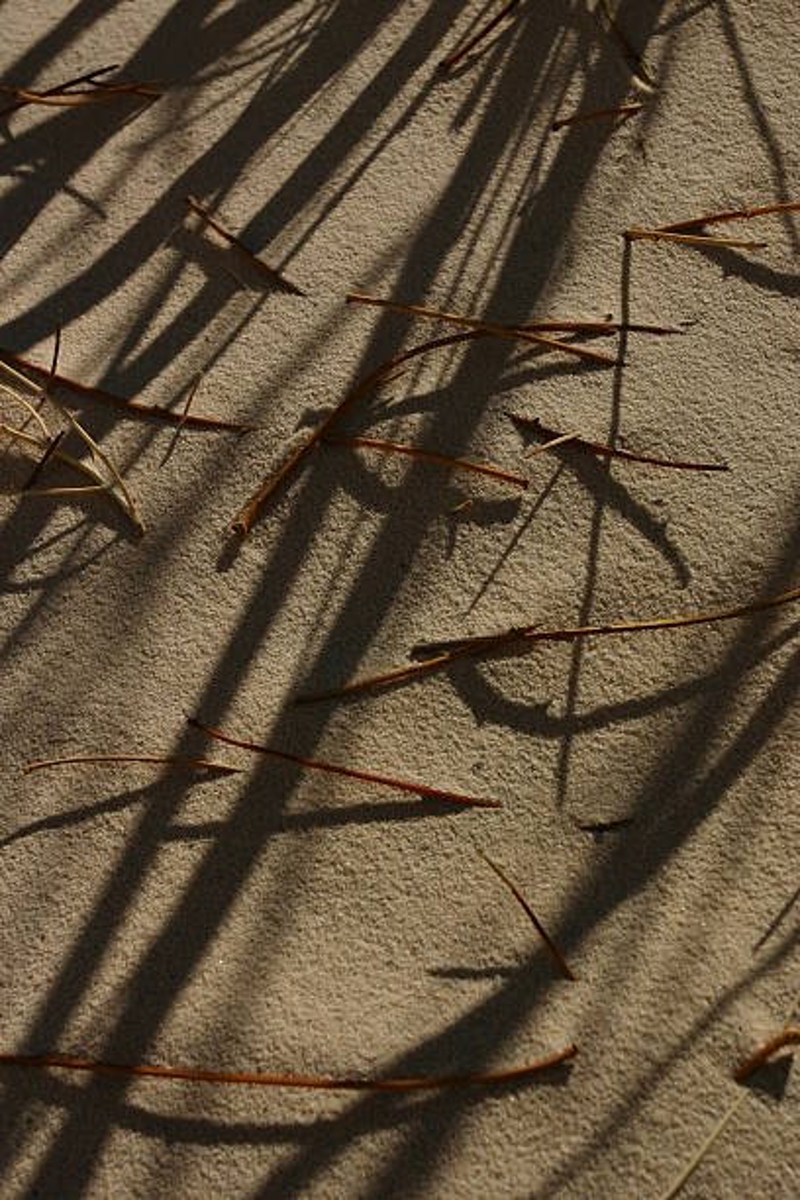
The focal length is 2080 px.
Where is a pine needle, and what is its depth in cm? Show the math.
Position in the image: (346, 769)
Opposite edges: (189, 722), (499, 804)
Span in the image = sqrt((499 - 189)^2 + (804 - 722)^2) = 321 px
True span ≈ 7.5 cm
Distance = focal length * true span / span in the image = 2080 * 7.5 / 321 = 48.6 cm
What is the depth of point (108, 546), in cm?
52.4
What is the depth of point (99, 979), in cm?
47.9
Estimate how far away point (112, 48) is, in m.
0.591
